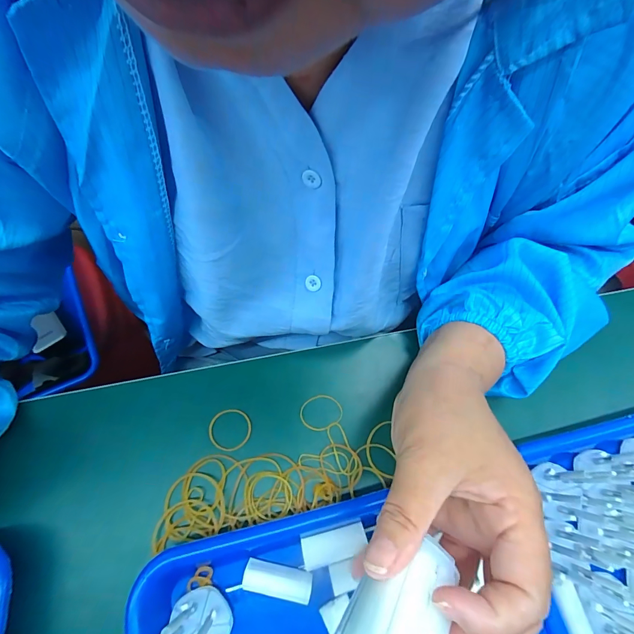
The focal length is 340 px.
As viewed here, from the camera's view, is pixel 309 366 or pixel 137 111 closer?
pixel 137 111

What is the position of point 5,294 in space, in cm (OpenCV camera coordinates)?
(-24.6, -1.8, 26.8)

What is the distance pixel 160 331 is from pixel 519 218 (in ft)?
1.02

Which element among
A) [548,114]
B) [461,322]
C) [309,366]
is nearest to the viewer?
[548,114]

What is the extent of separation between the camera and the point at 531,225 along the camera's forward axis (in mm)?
257

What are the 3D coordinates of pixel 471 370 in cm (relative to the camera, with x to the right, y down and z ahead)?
(9.6, 3.3, 21.2)

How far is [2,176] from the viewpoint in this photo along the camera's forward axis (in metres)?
0.19

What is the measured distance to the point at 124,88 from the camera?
0.16 metres

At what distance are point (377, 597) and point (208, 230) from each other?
212 mm

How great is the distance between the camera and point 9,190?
199 millimetres

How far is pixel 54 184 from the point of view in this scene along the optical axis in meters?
0.19

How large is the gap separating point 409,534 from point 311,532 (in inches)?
4.43

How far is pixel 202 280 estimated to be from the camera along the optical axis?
0.25 metres

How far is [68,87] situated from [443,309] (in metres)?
0.27

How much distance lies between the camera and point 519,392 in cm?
27.3

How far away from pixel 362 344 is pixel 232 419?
13.7 centimetres

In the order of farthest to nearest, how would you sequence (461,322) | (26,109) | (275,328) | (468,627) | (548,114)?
(275,328)
(461,322)
(548,114)
(26,109)
(468,627)

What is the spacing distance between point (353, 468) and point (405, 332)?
129 millimetres

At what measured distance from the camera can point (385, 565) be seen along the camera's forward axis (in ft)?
0.49

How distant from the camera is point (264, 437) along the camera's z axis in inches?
12.20

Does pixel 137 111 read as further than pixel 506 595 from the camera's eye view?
Yes

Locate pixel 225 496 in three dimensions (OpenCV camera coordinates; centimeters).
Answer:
(-6.9, 13.5, 25.5)

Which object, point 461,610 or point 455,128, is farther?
point 455,128
